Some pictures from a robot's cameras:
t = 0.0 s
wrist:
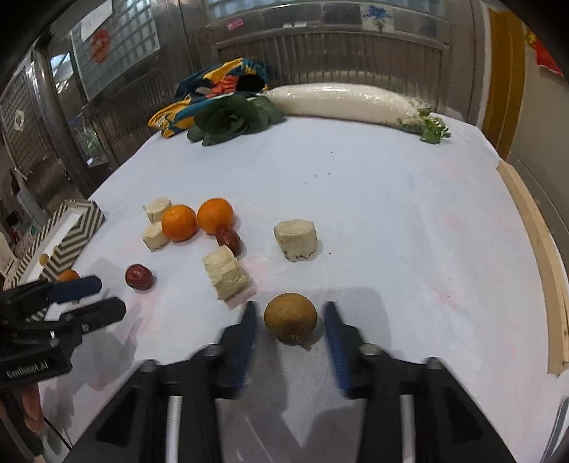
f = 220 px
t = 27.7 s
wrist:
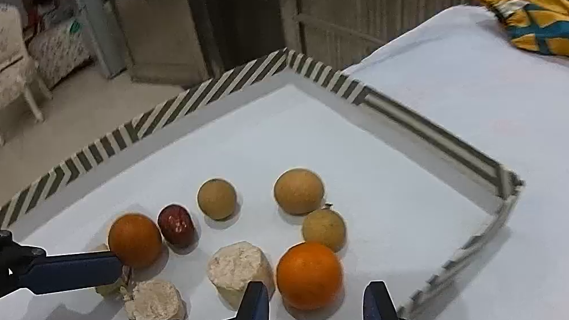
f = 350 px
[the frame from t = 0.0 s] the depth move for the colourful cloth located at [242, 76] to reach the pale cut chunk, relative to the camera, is closer
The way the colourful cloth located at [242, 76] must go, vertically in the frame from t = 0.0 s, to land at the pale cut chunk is down.
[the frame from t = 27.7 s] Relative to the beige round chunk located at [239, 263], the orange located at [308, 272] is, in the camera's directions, 3 centimeters to the right, 0 centimeters down and 1 centimeter back.
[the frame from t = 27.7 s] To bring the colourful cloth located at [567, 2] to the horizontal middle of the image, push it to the left.
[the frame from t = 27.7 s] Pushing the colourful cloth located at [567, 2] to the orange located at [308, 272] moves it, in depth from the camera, closer
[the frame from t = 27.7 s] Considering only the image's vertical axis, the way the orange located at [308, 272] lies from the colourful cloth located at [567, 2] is down.
